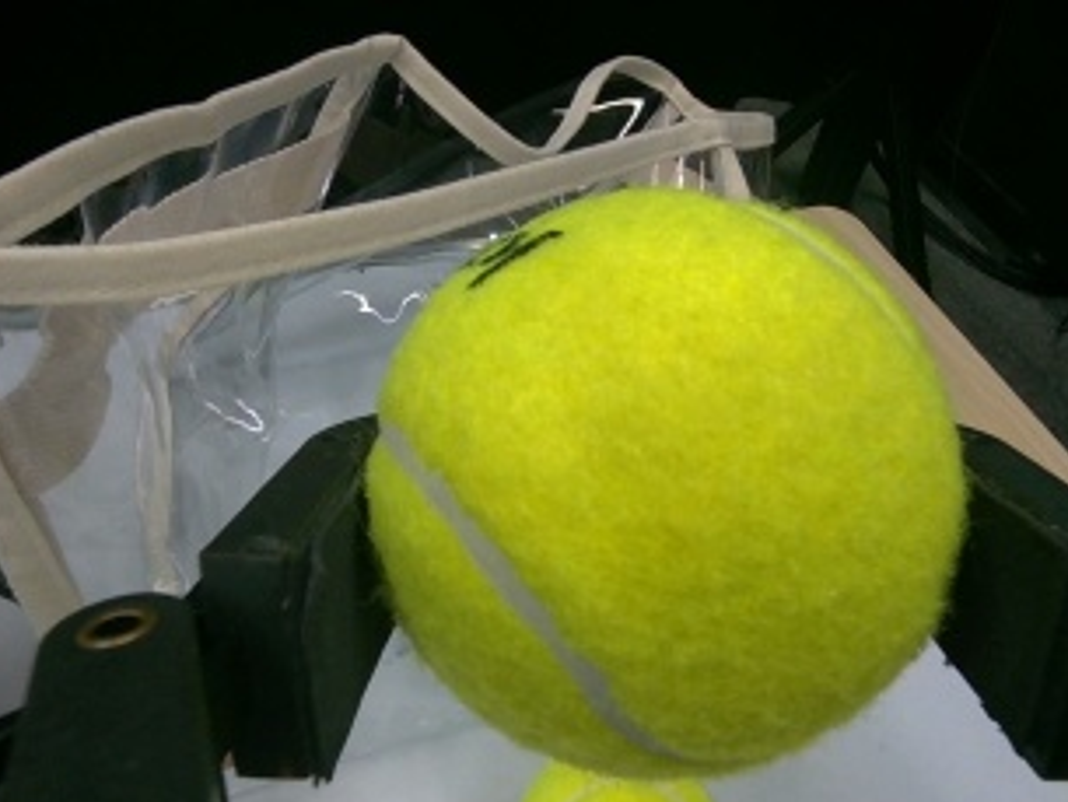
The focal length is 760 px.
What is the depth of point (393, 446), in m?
0.078
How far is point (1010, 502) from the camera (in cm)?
7.8
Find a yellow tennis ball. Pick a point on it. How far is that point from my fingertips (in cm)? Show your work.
Where the fingertips would meet: at (643, 463), depth ≈ 11.2 cm
Yellow tennis ball: at (667, 481), depth ≈ 6.5 cm
Ahead = object depth - fingertip depth = 6.5 - 11.2 = -4.7 cm
Right of the fingertips ≈ -0.2 cm
Down from the fingertips ≈ -0.1 cm
Straight-line distance = sqrt(ahead^2 + right^2 + down^2) = sqrt((-4.7)^2 + (-0.2)^2 + (-0.1)^2) = 4.7 cm
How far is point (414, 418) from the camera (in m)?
0.076
